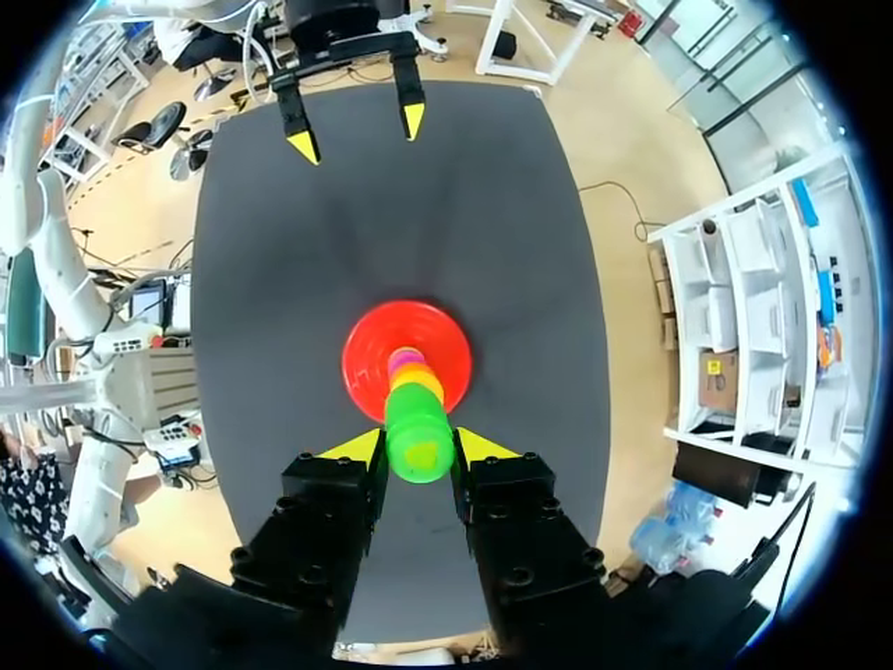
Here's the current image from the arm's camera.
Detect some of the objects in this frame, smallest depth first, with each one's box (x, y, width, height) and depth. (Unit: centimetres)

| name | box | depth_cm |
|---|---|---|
| red plate | [342, 300, 130, 123] | 37.9 |
| cardboard box | [663, 317, 15, 33] | 116.0 |
| cardboard box | [654, 281, 20, 33] | 116.6 |
| cardboard box | [649, 247, 19, 35] | 118.4 |

